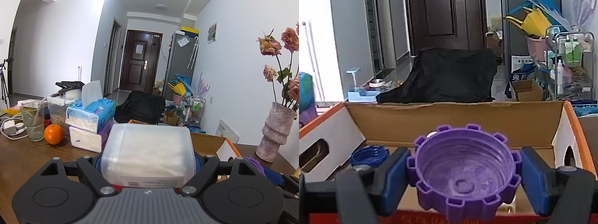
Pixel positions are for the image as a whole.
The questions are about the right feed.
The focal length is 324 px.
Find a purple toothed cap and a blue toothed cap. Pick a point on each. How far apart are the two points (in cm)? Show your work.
Purple toothed cap: at (464, 172), depth ≈ 13.4 cm
Blue toothed cap: at (370, 155), depth ≈ 40.4 cm
Difference across the image ≈ 13.9 cm
Depth difference = 40.4 - 13.4 = 27.0 cm
Straight-line distance = √(difference across the image² + depth difference²) = √(13.9² + 27.0²) = 30.4 cm
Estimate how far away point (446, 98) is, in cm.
165.0
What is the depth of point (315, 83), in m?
2.694
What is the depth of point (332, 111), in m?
0.430
